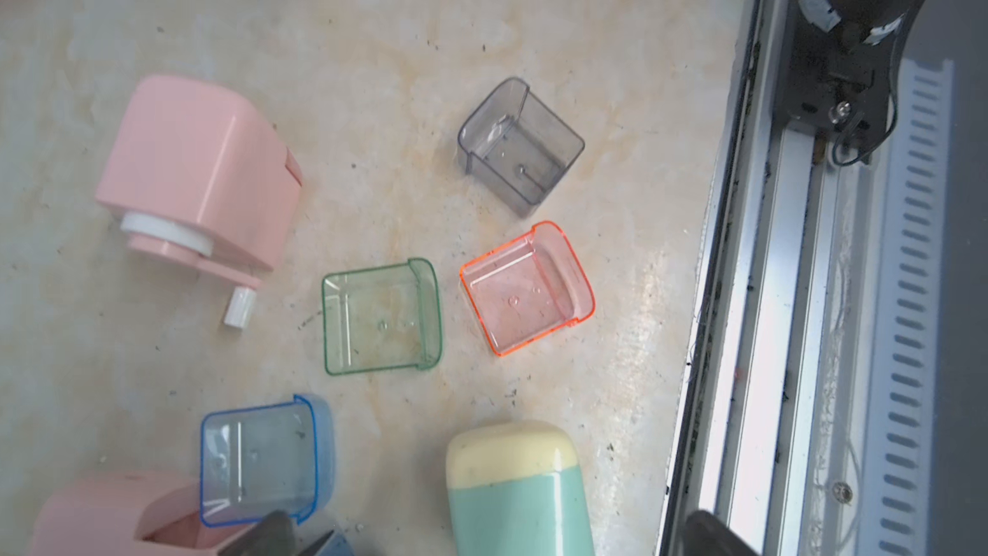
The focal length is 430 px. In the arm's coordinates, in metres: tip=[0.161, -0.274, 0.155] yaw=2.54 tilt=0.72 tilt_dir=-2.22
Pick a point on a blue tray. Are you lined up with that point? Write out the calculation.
Blue tray: at (260, 459)
Where the gripper would land if it went straight down: (469, 472)
Gap right in the picture: about -0.108 m
Gap up in the picture: about -0.003 m
Picture right, in the arm's axes = (cos(yaw), sin(yaw)) = (cos(2.54), sin(2.54)) = (-0.824, 0.566)
Picture up, in the arm's axes = (-sin(yaw), cos(yaw)) = (-0.566, -0.824)
Move = gap right * picture right + gap up * picture up = -0.108 * (-0.824, 0.566) + (-0.003) * (-0.566, -0.824) = (0.091, -0.059) m
New position = tip + move = (0.161, -0.274) + (0.091, -0.059) = (0.252, -0.333) m
Distance to move = sqrt(0.091^2 + (-0.059)^2) = 0.108 m
Lined up (within 0.02 m)? 0.108 >= 0.02, so no
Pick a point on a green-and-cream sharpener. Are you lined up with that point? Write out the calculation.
Green-and-cream sharpener: at (517, 539)
Where the gripper would land if it went straight down: (469, 472)
Gap right in the picture: about 0.018 m
Gap up in the picture: about -0.021 m
Picture right, in the arm's axes = (cos(yaw), sin(yaw)) = (cos(2.54), sin(2.54)) = (-0.824, 0.566)
Picture up, in the arm's axes = (-sin(yaw), cos(yaw)) = (-0.566, -0.824)
Move = gap right * picture right + gap up * picture up = 0.018 * (-0.824, 0.566) + (-0.021) * (-0.566, -0.824) = (-0.003, 0.027) m
New position = tip + move = (0.161, -0.274) + (-0.003, 0.027) = (0.158, -0.247) m
Distance to move = sqrt((-0.003)^2 + 0.027^2) = 0.027 m
Lined up (within 0.02 m)? 0.027 >= 0.02, so no
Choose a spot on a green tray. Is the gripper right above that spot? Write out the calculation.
Green tray: at (379, 316)
Where the gripper would land if it went straight down: (469, 472)
Gap right in the picture: about -0.049 m
Gap up in the picture: about 0.068 m
Picture right, in the arm's axes = (cos(yaw), sin(yaw)) = (cos(2.54), sin(2.54)) = (-0.824, 0.566)
Picture up, in the arm's axes = (-sin(yaw), cos(yaw)) = (-0.566, -0.824)
Move = gap right * picture right + gap up * picture up = -0.049 * (-0.824, 0.566) + 0.068 * (-0.566, -0.824) = (0.002, -0.084) m
New position = tip + move = (0.161, -0.274) + (0.002, -0.084) = (0.163, -0.358) m
Distance to move = sqrt(0.002^2 + (-0.084)^2) = 0.084 m
Lined up (within 0.02 m)? 0.084 >= 0.02, so no
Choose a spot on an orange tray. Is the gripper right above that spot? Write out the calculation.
Orange tray: at (524, 286)
Where the gripper would land if it went straight down: (469, 472)
Gap right in the picture: about 0.034 m
Gap up in the picture: about 0.086 m
Picture right, in the arm's axes = (cos(yaw), sin(yaw)) = (cos(2.54), sin(2.54)) = (-0.824, 0.566)
Picture up, in the arm's axes = (-sin(yaw), cos(yaw)) = (-0.566, -0.824)
Move = gap right * picture right + gap up * picture up = 0.034 * (-0.824, 0.566) + 0.086 * (-0.566, -0.824) = (-0.077, -0.052) m
New position = tip + move = (0.161, -0.274) + (-0.077, -0.052) = (0.084, -0.326) m
Distance to move = sqrt((-0.077)^2 + (-0.052)^2) = 0.093 m
Lined up (within 0.02 m)? 0.093 >= 0.02, so no
